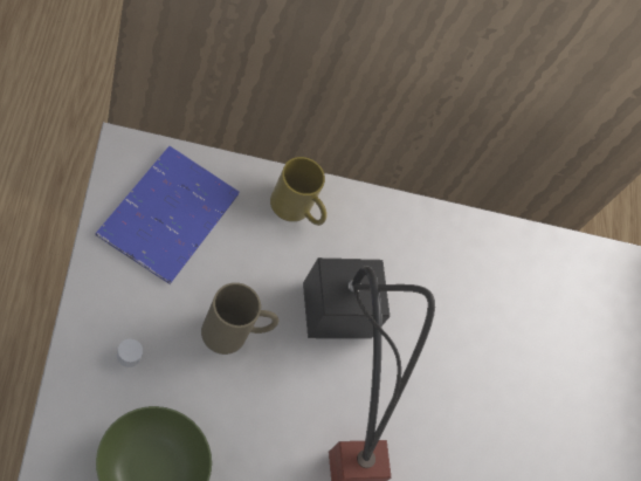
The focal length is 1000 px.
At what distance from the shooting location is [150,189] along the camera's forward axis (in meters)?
1.607

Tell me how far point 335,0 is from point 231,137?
0.466m

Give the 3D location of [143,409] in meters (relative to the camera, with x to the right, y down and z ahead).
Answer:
(-0.252, 0.239, 1.404)

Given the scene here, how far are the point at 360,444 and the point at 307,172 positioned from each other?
461 millimetres

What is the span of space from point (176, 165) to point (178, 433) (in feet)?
1.488

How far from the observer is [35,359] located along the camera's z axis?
2.218 m

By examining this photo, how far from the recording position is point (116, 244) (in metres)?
1.549

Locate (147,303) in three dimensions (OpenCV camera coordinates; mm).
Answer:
(-266, 97, 1529)

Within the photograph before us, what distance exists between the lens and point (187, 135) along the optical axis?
2.026m

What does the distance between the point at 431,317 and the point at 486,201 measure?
2.861 ft

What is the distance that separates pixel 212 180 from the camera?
5.393 feet

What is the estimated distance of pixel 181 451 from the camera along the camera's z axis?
4.694 feet

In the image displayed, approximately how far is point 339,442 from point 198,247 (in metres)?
0.391

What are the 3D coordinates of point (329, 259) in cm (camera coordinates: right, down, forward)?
(1.3, 2.9, 153.2)

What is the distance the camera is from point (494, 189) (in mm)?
2089

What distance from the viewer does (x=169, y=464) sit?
1423 mm

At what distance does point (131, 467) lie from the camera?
4.615 feet

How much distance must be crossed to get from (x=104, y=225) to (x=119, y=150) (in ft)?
0.480
